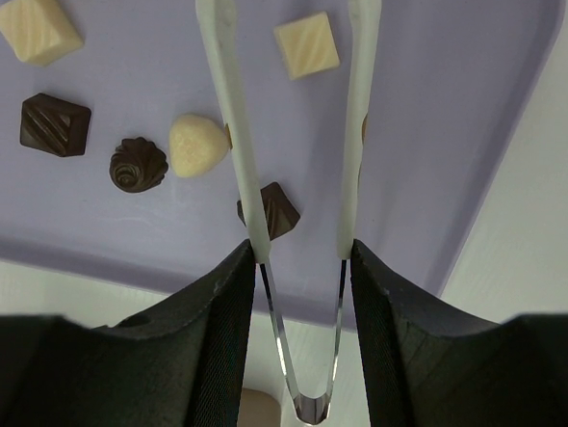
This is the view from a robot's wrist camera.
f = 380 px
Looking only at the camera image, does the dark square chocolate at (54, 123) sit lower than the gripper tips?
no
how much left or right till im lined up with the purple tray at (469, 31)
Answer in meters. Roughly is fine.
right: 0.08
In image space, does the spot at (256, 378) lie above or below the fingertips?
below
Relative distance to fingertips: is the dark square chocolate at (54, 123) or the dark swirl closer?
dark swirl
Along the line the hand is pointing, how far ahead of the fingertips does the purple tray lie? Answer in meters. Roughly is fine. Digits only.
0.10
